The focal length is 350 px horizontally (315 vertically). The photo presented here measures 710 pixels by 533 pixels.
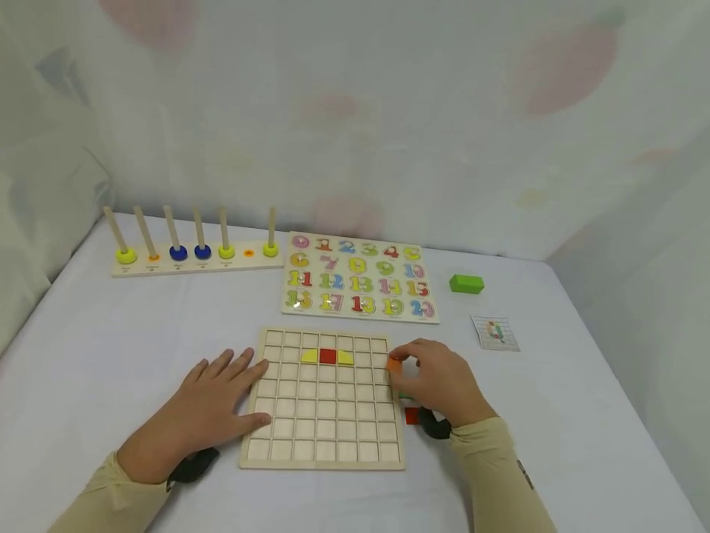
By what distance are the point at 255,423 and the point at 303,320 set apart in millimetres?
197

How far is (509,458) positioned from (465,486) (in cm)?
7.5

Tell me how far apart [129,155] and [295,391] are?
1.764 ft

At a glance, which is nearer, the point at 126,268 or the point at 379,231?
the point at 126,268

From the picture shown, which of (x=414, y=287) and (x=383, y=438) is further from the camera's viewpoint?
(x=414, y=287)

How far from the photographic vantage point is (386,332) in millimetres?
626

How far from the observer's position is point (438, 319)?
26.76 inches

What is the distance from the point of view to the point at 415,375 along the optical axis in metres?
0.50

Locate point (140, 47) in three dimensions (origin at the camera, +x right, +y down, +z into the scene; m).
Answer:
(-0.331, -0.374, 0.524)

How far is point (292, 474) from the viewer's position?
0.44 meters

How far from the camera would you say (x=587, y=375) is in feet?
2.18

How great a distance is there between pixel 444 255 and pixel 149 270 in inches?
24.98

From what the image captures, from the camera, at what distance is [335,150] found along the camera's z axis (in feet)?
2.11

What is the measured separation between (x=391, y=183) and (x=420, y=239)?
18.1 cm

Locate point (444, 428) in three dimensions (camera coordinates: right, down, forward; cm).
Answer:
(12.2, 24.3, 47.5)

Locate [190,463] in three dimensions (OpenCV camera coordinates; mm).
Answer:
(-197, 261, 411)

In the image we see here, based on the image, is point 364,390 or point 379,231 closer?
point 364,390

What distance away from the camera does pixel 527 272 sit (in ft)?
2.80

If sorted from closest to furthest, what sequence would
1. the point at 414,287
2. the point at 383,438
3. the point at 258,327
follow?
1. the point at 383,438
2. the point at 258,327
3. the point at 414,287

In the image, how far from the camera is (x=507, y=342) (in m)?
0.68

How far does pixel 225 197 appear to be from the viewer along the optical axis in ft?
2.25

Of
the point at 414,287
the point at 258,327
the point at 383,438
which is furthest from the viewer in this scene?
the point at 414,287

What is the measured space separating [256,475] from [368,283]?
1.310ft
